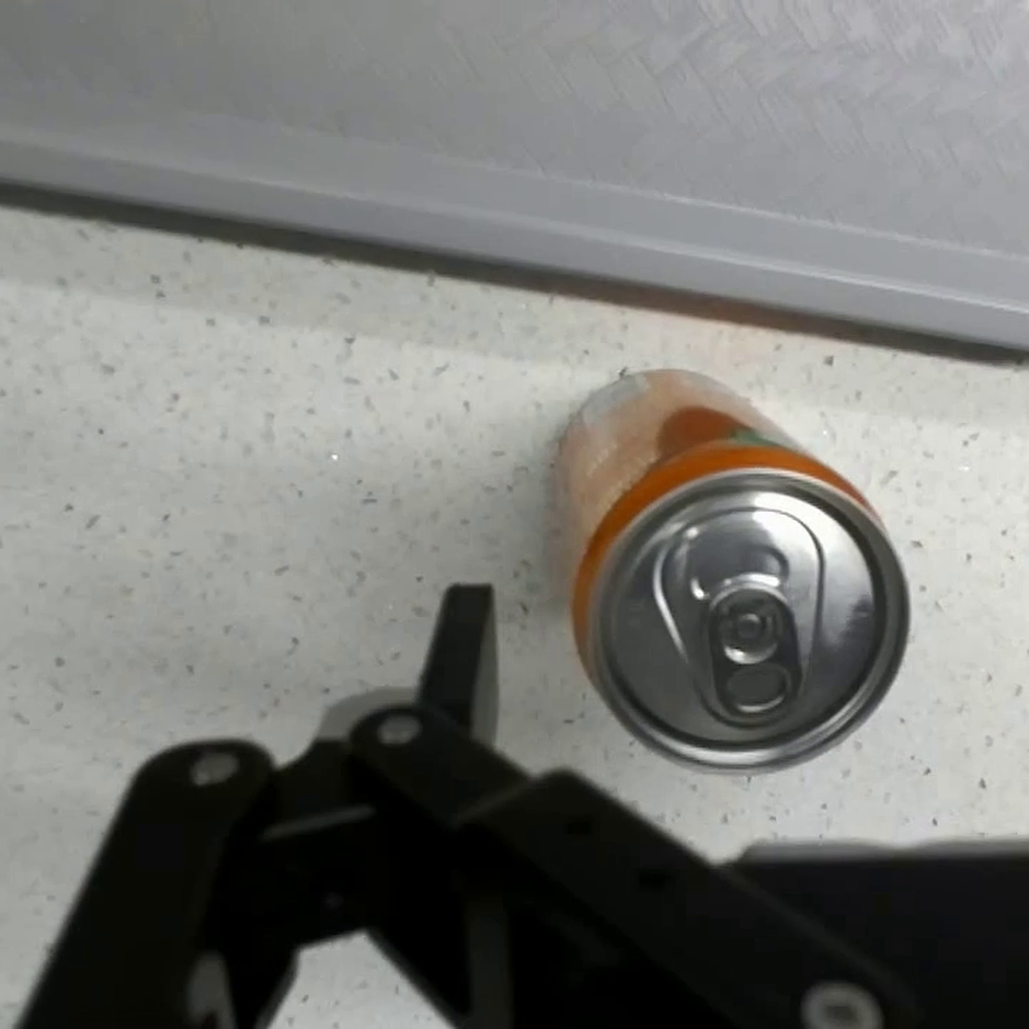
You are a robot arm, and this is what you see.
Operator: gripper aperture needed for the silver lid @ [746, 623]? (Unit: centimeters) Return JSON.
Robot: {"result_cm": 5.4}
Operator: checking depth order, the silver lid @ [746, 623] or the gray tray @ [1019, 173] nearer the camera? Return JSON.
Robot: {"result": "silver lid"}
